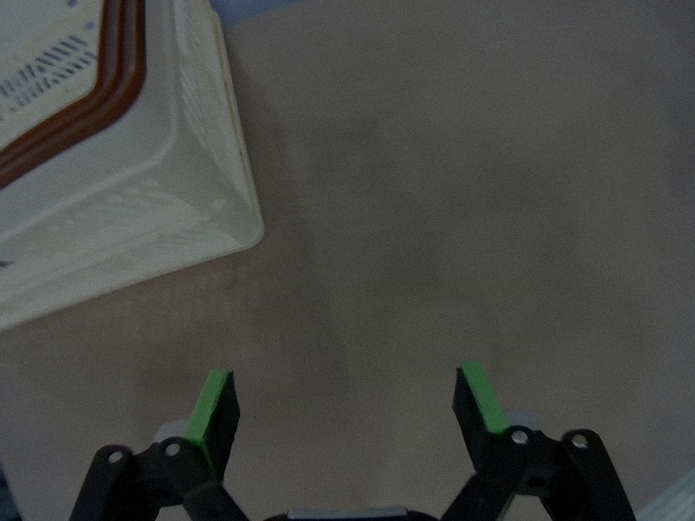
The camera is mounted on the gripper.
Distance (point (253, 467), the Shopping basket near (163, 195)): 22.0 centimeters
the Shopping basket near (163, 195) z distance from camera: 17.3 centimeters
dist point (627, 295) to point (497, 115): 19.9 centimeters
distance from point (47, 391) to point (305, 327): 26.9 centimeters
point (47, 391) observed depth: 28.9 centimeters
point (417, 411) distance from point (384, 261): 11.8 centimeters
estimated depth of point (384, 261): 29.9 centimeters
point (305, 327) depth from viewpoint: 29.4 centimeters
